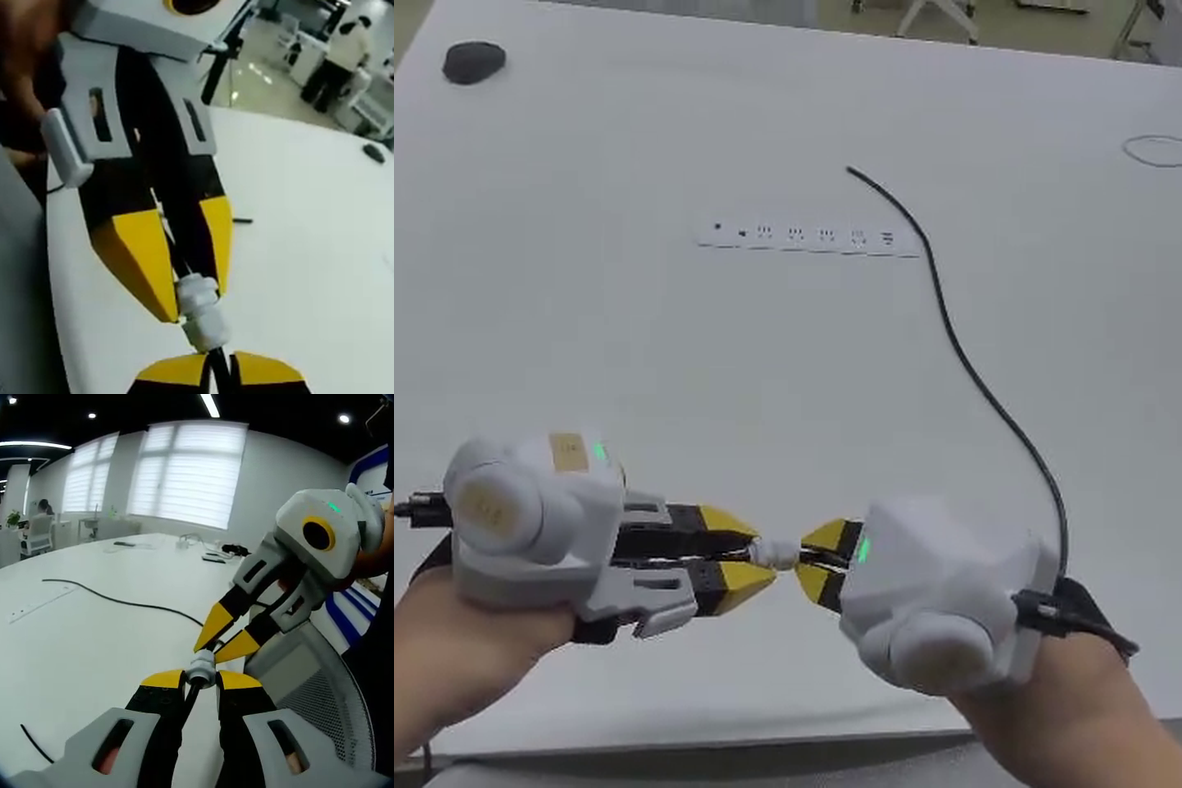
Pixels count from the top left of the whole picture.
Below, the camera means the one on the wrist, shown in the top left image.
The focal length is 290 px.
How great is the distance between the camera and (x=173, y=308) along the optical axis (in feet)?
0.35

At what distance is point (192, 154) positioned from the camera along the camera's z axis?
0.441ft

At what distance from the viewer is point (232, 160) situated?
0.53 m

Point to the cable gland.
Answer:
(200, 306)

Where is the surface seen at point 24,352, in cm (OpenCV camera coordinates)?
(-16.4, 14.2, 20.3)

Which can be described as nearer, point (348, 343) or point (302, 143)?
point (348, 343)

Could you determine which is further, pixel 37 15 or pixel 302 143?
pixel 302 143

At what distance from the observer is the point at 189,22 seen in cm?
11.8

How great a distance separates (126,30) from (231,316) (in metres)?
0.29

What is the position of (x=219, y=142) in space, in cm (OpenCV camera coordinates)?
(4.3, -10.8, 55.4)

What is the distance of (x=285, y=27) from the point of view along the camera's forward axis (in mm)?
3620

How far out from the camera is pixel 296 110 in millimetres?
2954

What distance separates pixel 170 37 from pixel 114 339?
0.26 metres

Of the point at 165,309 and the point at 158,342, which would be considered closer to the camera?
the point at 165,309

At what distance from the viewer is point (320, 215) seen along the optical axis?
497 mm

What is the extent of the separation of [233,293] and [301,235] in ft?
0.58

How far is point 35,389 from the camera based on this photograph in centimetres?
18.5

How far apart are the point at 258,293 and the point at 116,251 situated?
0.28 m
